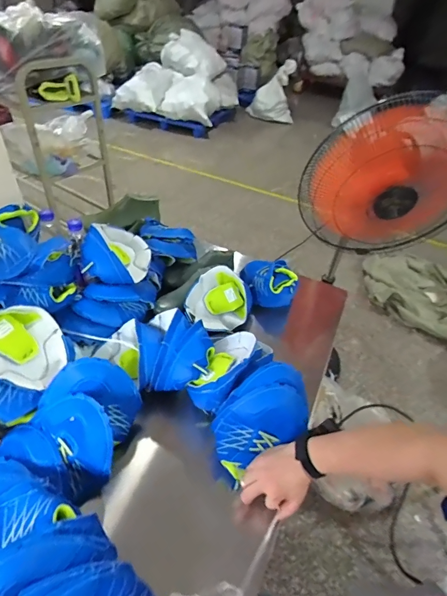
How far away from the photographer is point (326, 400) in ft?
4.790

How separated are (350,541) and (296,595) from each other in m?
0.253

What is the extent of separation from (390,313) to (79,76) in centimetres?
190.1

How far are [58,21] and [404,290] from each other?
2042mm

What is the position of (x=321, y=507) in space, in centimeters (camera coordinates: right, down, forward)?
(36.1, 77.7, 130.7)

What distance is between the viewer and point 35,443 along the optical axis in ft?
1.919

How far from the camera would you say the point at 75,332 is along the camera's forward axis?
2.461 ft

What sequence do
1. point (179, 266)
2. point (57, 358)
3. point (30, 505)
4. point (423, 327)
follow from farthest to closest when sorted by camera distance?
point (423, 327) > point (179, 266) > point (57, 358) > point (30, 505)

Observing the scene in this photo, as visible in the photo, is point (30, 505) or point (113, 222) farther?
point (113, 222)

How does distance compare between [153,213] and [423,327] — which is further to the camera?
[423,327]

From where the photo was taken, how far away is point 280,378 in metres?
0.619

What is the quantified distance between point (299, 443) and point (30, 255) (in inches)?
23.32

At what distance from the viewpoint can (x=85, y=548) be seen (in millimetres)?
457

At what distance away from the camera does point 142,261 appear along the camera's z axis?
892mm

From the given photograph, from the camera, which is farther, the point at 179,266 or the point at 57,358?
the point at 179,266

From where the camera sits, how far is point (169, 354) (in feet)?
2.306

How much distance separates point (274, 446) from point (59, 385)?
15.09 inches

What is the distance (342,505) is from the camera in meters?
1.295

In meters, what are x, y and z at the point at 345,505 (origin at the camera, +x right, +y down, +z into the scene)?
(0.446, 0.759, 1.292)

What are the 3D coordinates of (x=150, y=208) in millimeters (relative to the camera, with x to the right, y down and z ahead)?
(-241, -297, 1169)

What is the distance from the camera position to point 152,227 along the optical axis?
107.4 centimetres

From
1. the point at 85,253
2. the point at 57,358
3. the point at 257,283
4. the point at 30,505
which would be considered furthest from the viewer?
the point at 257,283

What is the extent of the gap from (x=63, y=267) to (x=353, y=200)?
79.0 centimetres
